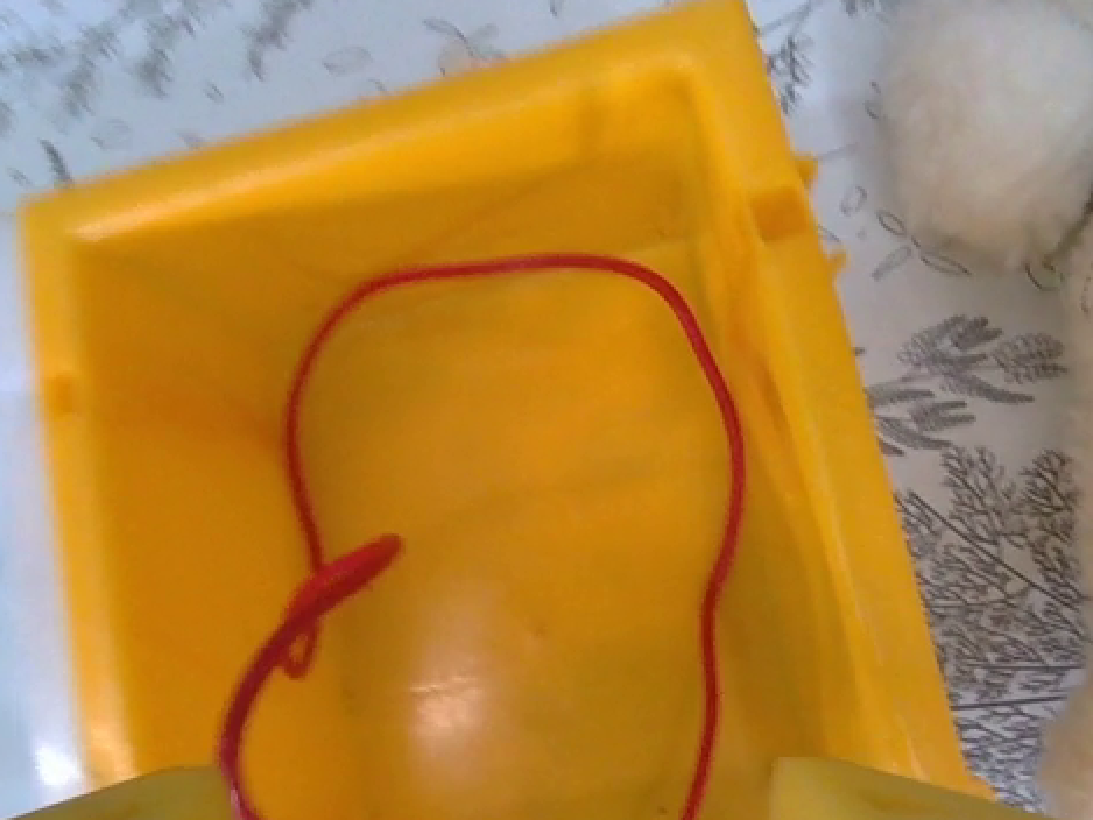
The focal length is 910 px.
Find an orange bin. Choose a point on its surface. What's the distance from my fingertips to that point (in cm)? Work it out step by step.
Where the fingertips would meet: at (500, 804), depth ≈ 9.3 cm
Orange bin: at (485, 739), depth ≈ 20.1 cm
Ahead = object depth - fingertip depth = 20.1 - 9.3 = 10.8 cm
Right of the fingertips ≈ -0.2 cm
Down from the fingertips ≈ 2.7 cm
Straight-line distance = √(ahead² + right² + down²) = √(10.8² + (-0.2)² + 2.7²) = 11.1 cm
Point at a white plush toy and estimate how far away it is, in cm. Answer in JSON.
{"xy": [998, 92], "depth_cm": 15.6}
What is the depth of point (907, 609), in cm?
11.7
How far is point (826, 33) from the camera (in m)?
0.201
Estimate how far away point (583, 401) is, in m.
0.204
